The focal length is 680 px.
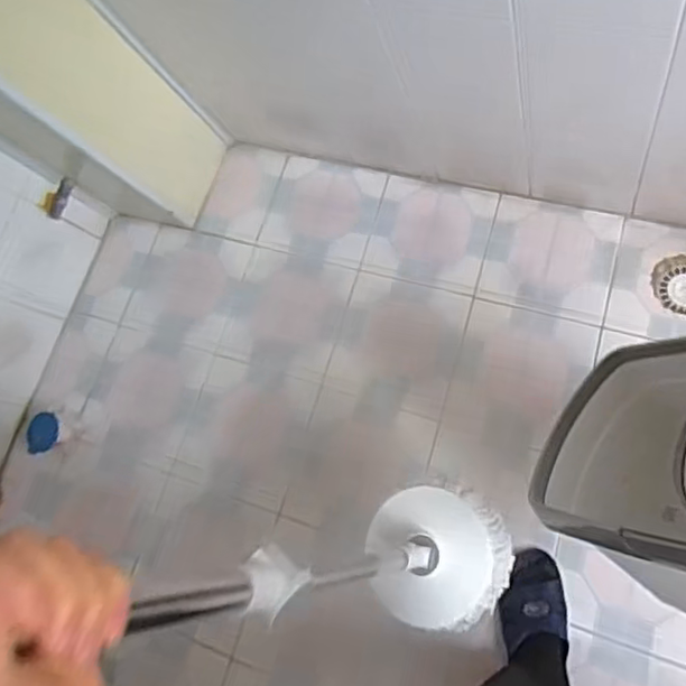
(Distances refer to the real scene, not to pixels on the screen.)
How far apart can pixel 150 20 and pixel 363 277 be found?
0.675m

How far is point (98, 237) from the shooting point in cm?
159.3

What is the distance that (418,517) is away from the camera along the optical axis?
926 millimetres

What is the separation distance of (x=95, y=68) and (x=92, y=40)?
2.42 inches

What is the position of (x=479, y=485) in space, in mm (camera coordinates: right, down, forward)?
(257, 256, 1325)

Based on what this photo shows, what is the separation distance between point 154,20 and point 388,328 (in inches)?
30.72

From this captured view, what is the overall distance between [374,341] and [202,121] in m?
0.633

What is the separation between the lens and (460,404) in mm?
1354

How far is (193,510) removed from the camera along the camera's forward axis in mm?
1422

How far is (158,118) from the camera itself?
145.9 cm

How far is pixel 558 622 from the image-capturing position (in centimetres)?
119.1

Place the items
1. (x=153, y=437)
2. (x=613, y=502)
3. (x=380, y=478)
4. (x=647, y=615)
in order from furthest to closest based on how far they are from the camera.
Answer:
1. (x=153, y=437)
2. (x=380, y=478)
3. (x=647, y=615)
4. (x=613, y=502)

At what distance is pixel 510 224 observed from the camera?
1.388 m

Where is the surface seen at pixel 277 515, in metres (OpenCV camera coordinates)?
(-0.121, 0.313, 1.380)

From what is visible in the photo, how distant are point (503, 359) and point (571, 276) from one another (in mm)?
212

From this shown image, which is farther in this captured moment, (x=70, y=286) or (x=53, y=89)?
(x=70, y=286)

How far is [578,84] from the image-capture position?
1223 millimetres

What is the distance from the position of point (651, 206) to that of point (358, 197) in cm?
60.8

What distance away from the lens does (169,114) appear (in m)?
1.464

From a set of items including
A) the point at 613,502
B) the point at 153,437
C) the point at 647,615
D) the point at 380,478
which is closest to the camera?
the point at 613,502

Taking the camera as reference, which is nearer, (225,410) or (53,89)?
(53,89)

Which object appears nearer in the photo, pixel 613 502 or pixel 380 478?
pixel 613 502

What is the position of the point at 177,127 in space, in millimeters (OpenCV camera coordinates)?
(-369, -487, 1485)
